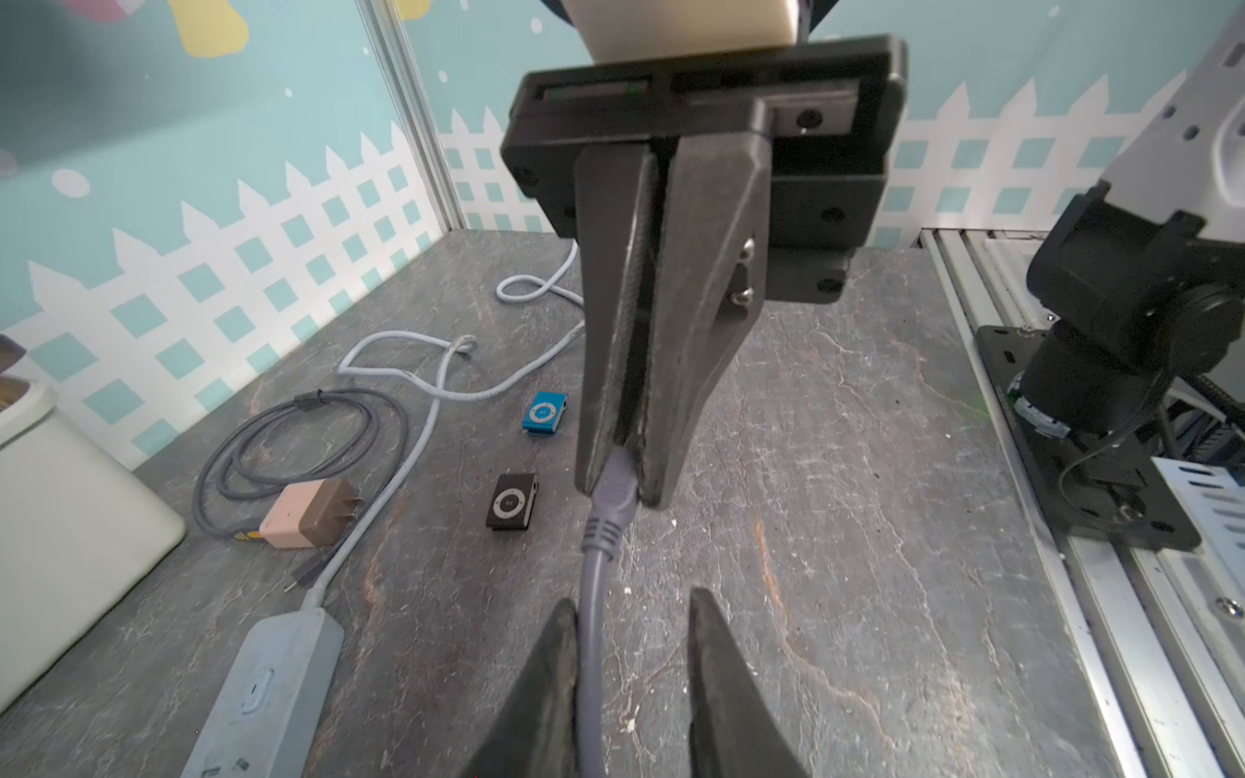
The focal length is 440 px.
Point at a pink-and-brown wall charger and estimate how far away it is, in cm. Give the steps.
Location: (308, 515)
Edges: (280, 494), (341, 534)
Size in the image = sqrt((341 - 280)^2 + (534 - 494)^2) = 73 px
Physical size: about 5.4 cm
Distance = focal length * physical size / size in the image = 440 * 5.4 / 73 = 32.5 cm
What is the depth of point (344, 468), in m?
0.369
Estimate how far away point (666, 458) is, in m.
0.100
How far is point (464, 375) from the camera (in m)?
0.446
